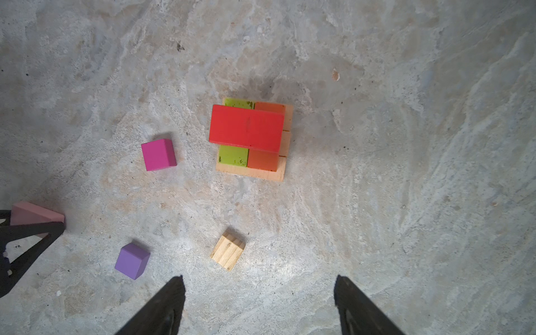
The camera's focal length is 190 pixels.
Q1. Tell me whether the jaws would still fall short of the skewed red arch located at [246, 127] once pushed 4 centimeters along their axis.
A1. Yep

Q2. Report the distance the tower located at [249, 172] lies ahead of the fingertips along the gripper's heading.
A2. 0.121 meters

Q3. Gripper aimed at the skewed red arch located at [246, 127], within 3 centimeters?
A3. Nope

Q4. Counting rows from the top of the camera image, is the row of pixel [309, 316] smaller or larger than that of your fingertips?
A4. Larger

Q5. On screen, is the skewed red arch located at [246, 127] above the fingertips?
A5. Yep

